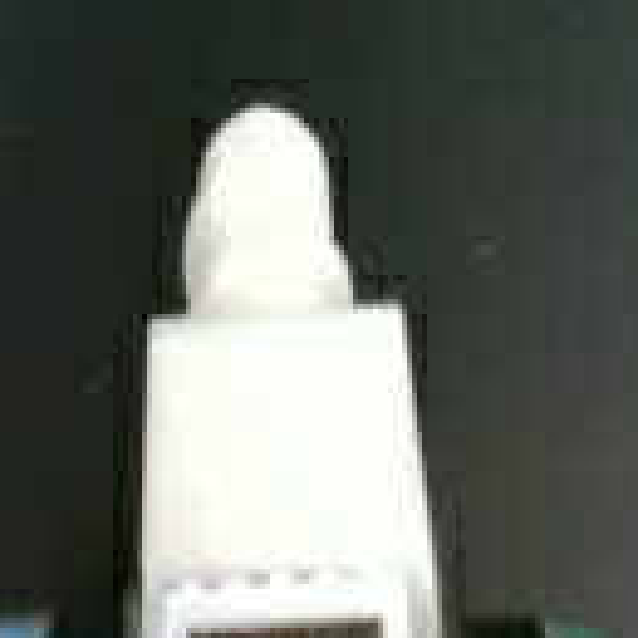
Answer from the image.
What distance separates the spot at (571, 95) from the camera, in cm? 15.2 cm
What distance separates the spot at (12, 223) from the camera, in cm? 13.1 cm
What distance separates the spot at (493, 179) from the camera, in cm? 14.3 cm
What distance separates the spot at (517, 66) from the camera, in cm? 15.4 cm
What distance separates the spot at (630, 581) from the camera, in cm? 11.7 cm
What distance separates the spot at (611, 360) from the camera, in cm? 13.1 cm
